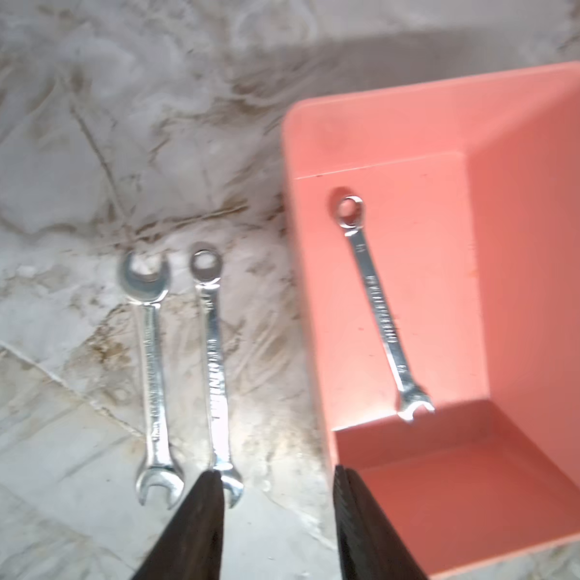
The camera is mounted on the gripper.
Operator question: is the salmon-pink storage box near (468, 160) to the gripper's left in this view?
No.

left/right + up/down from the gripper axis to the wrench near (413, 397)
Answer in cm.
9.8 centimetres to the right; 8.3 centimetres down.

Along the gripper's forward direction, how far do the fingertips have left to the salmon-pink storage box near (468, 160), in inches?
7.4 inches.

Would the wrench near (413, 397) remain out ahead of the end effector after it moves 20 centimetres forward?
No.

